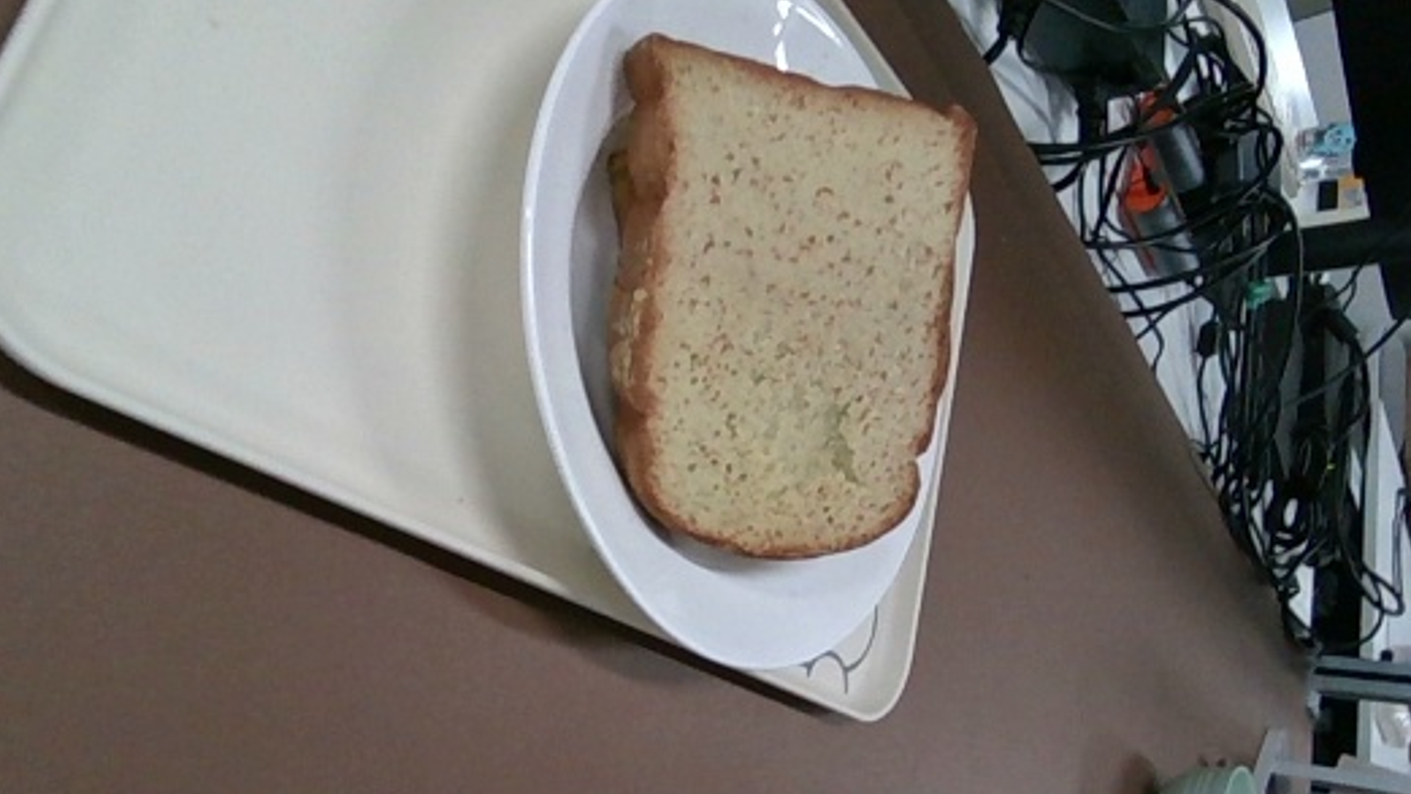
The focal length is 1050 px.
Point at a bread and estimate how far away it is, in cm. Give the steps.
Location: (786, 201)
Edge pixels: (748, 552), (800, 76)
Apparent span = sqrt((800 - 748)**2 + (552 - 76)**2) = 479 px
Physical span ~ 14.2 cm
Depth = focal length * physical span / apparent span = 1050 * 14.2 / 479 = 31.1 cm
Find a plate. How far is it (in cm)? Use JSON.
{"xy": [751, 613], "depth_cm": 33.7}
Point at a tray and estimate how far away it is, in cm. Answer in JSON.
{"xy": [234, 174], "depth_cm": 23.2}
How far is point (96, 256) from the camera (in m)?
0.21
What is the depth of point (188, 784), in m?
0.22
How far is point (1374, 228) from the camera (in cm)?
89.5
